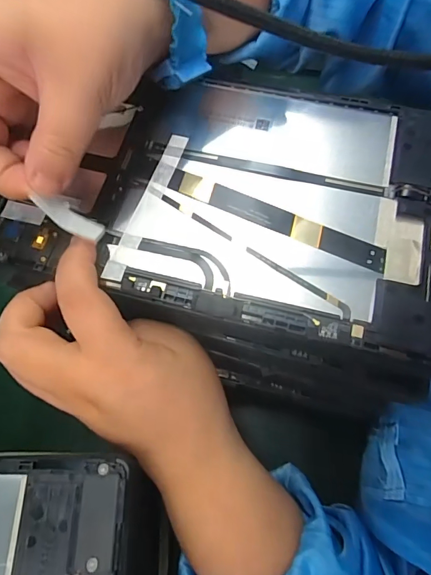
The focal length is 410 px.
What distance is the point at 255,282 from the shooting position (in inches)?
7.74

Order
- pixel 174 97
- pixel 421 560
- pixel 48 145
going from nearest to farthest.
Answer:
pixel 48 145, pixel 421 560, pixel 174 97

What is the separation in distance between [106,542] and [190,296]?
0.109 m

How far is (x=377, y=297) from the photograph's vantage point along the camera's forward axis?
18.9 cm

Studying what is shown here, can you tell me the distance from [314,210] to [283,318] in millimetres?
63

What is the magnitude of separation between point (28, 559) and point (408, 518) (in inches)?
7.26

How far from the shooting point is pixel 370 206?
212 mm

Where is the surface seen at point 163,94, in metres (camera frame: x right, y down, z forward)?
(-0.030, -0.112, 0.242)

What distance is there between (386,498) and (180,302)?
0.560ft

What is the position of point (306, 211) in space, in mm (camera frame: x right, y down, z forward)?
(47, -39, 213)

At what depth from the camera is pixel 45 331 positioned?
187 mm

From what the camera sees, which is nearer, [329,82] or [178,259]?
[178,259]

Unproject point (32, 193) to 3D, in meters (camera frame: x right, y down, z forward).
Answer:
(-0.081, -0.042, 0.184)

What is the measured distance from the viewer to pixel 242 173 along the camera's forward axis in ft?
0.728

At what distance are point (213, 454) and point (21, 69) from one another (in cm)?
18.7

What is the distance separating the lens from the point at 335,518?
0.249 metres

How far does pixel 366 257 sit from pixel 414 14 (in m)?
0.158

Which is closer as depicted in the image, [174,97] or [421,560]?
[421,560]

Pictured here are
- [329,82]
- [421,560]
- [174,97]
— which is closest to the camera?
[421,560]

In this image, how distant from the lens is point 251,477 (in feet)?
0.699

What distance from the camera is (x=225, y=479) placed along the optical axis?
202 millimetres

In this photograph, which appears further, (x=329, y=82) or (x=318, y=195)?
(x=329, y=82)

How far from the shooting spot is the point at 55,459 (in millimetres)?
192
